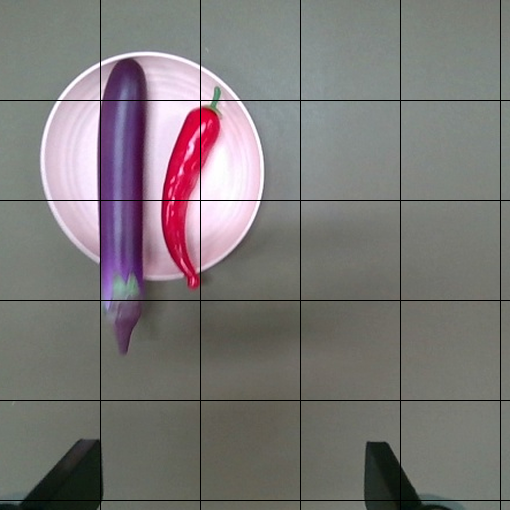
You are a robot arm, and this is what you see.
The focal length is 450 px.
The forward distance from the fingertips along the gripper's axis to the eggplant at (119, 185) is 23.0 centimeters.
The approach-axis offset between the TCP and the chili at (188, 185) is 25.4 centimeters.
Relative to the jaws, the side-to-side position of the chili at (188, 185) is 5.9 centimeters to the left.
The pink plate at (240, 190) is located 29.5 centimeters from the end effector's fingertips.
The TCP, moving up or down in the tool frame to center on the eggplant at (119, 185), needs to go 12.5 centimeters up.
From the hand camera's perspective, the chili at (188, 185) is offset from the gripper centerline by 12.7 centimeters up.
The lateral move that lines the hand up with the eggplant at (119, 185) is 11.3 centimeters to the left.
